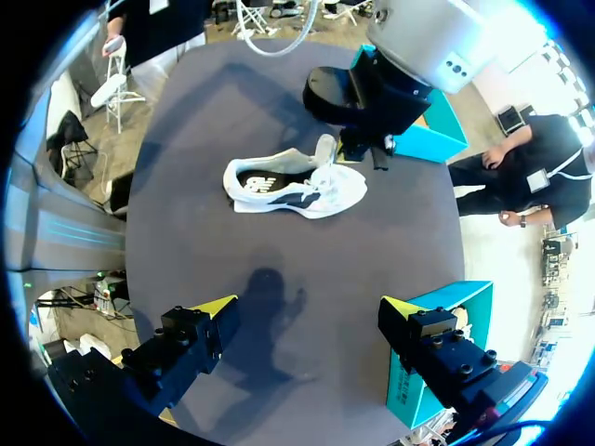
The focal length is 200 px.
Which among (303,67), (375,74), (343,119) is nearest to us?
(375,74)

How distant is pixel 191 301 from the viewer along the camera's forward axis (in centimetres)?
33.6

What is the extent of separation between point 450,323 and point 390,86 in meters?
0.167

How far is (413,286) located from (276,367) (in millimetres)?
392

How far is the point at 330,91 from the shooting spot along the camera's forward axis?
14.4 cm

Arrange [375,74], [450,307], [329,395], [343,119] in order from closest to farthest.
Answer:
[375,74] < [343,119] < [450,307] < [329,395]

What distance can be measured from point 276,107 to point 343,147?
312 millimetres

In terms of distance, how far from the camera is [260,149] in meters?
0.421

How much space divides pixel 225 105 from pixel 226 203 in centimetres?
29.1

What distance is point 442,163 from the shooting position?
54.8cm

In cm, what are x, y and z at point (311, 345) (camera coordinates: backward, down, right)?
(-37.6, 25.7, 0.3)

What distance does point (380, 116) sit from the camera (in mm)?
153

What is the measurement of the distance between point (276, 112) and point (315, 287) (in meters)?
0.442

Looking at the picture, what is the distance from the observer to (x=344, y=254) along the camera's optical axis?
0.423 metres

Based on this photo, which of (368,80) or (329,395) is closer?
(368,80)

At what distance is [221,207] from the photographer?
0.383 metres

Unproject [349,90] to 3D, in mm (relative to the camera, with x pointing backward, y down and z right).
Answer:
(-148, -129, 36)

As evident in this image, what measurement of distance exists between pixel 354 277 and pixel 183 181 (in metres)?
0.447

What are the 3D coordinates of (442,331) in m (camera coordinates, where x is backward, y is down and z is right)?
(-0.065, 0.047, 0.060)

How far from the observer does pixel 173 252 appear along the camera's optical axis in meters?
0.345

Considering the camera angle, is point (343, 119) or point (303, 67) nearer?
point (343, 119)

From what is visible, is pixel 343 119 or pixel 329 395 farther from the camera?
pixel 329 395

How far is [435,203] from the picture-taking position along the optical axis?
508 mm
